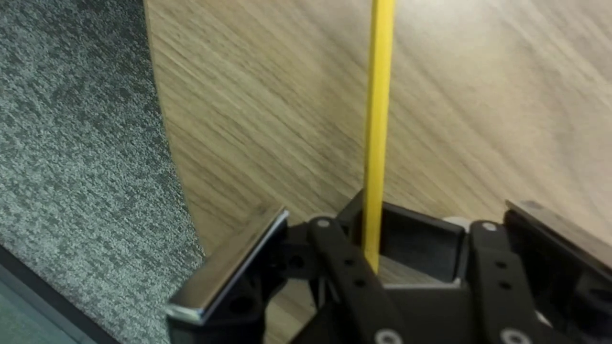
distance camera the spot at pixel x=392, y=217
About 14.3 centimeters
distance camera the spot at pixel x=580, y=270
About 10.0 centimeters
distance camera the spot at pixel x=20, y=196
About 104.7 centimeters
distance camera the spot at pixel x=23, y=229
About 107.7 centimeters
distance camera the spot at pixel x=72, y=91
About 94.5 centimeters
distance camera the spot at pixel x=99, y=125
About 96.3 centimeters
